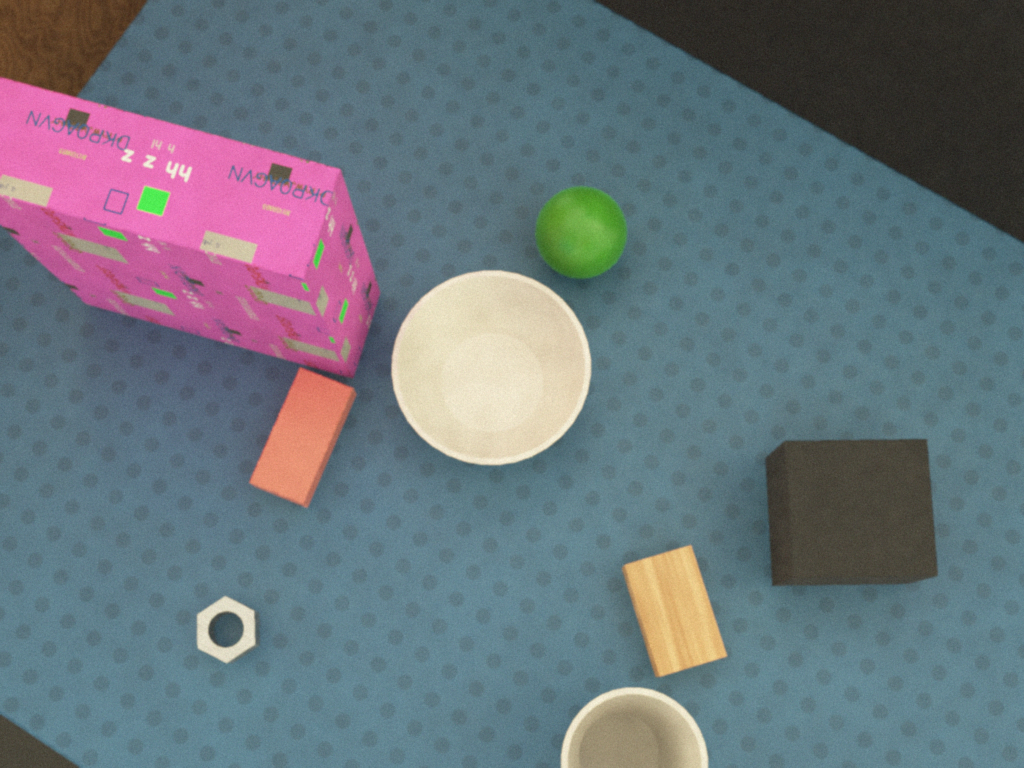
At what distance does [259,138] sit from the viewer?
857 millimetres

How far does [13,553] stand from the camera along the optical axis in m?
0.80

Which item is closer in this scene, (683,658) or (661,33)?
(683,658)

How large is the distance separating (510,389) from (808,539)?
0.641 feet

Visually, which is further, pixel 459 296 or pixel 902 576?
pixel 459 296

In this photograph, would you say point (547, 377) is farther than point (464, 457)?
Yes

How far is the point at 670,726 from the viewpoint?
2.378ft

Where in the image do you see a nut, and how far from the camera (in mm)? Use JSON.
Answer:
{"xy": [209, 624], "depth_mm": 777}

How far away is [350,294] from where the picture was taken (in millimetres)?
743

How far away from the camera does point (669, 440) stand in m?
0.82

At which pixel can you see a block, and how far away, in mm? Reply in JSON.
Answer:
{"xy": [303, 437], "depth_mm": 797}

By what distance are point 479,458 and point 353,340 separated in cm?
10.1

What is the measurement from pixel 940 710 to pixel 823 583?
0.10 m

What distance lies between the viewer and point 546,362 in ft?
2.68

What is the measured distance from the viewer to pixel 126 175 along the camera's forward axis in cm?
63.5

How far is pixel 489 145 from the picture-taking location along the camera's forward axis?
856mm

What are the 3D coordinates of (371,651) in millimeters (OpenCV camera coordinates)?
(-81, 154, 789)

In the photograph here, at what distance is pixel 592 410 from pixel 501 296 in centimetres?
8.7

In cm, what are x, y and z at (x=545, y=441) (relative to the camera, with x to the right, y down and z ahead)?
(1.9, 3.3, 78.0)
